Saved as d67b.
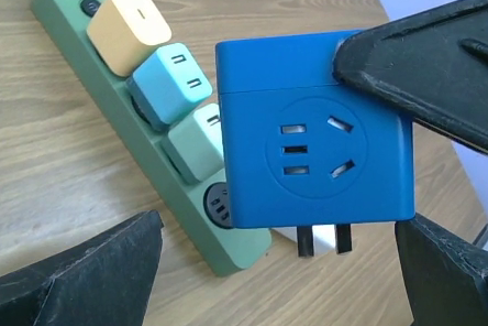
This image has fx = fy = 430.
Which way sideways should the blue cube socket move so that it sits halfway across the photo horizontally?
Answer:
left
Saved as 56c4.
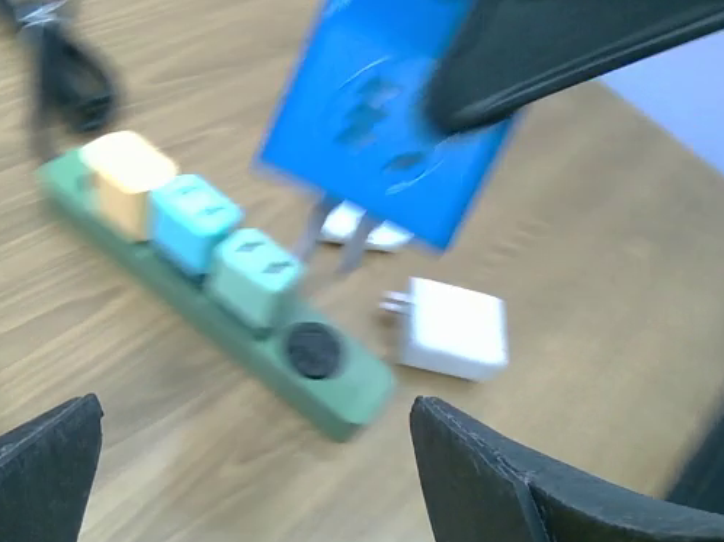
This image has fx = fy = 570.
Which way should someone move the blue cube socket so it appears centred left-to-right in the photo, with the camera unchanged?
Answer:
right
